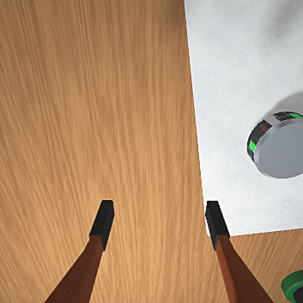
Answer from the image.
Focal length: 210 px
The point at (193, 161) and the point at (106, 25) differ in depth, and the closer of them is the point at (106, 25).
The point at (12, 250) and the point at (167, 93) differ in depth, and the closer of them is the point at (167, 93).
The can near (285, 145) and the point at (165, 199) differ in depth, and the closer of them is the can near (285, 145).
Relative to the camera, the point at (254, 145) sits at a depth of 25 cm.
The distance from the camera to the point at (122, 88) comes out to 26 cm.
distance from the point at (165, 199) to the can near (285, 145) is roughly 19 cm
